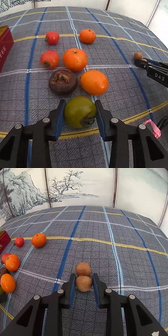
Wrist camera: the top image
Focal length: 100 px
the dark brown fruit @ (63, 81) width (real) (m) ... 0.04
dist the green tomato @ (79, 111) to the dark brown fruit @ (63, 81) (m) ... 0.05
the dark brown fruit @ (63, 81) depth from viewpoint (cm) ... 12
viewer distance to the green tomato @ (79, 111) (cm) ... 10
